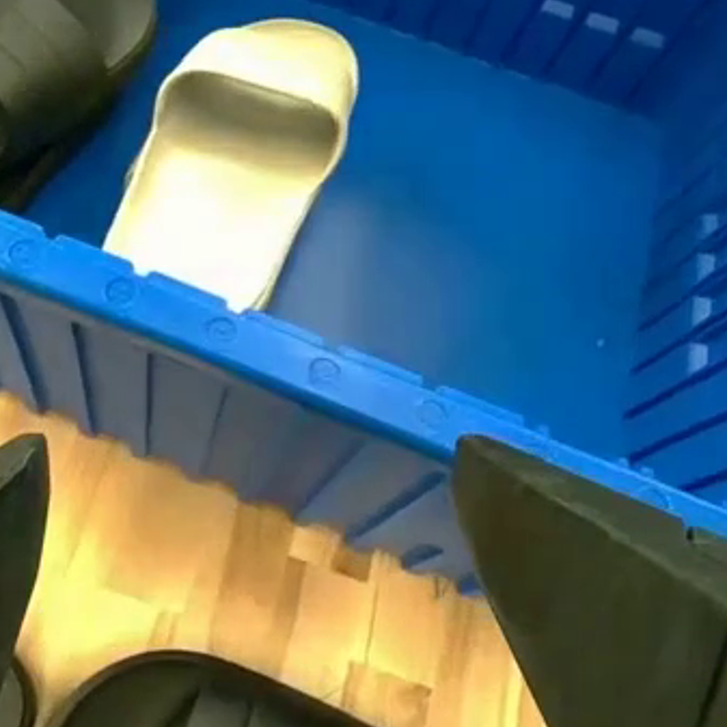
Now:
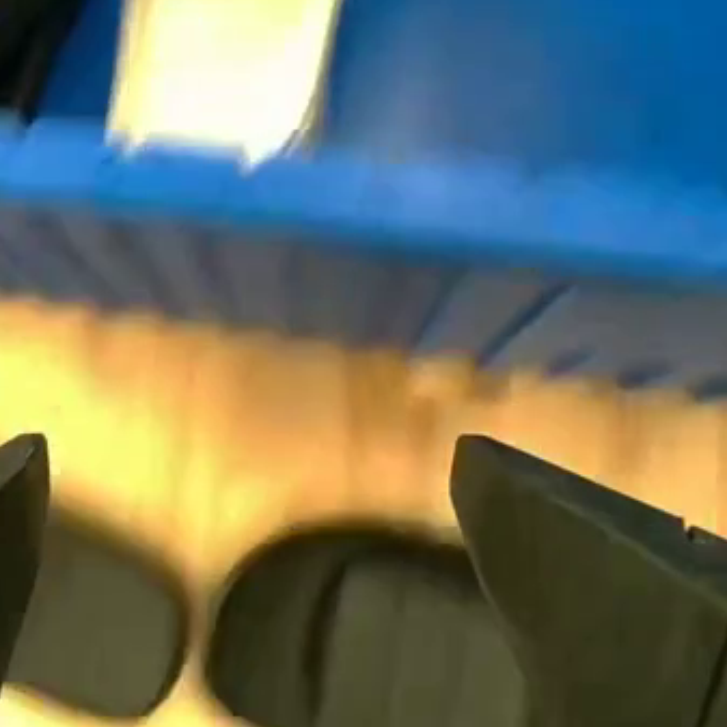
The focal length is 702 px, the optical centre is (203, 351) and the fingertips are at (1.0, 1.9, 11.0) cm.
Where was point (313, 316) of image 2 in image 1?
[221, 462]
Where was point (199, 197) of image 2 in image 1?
[178, 328]
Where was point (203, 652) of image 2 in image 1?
out of view
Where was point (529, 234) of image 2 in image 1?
[436, 430]
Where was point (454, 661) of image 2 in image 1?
out of view
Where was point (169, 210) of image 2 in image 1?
[145, 330]
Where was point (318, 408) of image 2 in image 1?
[201, 548]
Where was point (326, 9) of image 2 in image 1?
[296, 215]
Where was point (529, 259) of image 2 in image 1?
[423, 448]
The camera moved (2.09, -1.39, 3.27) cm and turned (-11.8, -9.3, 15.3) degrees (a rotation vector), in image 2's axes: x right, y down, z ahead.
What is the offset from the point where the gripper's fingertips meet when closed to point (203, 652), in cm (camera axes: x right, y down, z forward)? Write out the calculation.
Same point in image 1: out of view, so can't triangulate
Depth by eye ≈ 32.0 cm
Right of the camera = (x - centre x) · depth / focal length = (203 - 203) · 32.0 / 702 = 0.0 cm
Down from the camera = (y - centre y) · depth / focal length = (652 - 351) · 32.0 / 702 = 13.7 cm
Offset = (right, down, depth) - fingertips = (0.0, 13.7, 32.0) - (1.0, 1.9, 11.0) = (-1.0, 11.8, 21.0) cm
Between the fingers? no
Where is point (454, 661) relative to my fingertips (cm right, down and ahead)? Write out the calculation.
Same point in image 1: out of view, so can't triangulate
Depth by eye ≈ 28.6 cm
Right of the camera ≈ 10.3 cm
Down from the camera ≈ 12.8 cm
Offset = (right, down, depth) - fingertips = (10.3, 12.8, 28.6) - (1.0, 1.9, 11.0) = (9.3, 10.9, 17.6) cm
Between the fingers? no
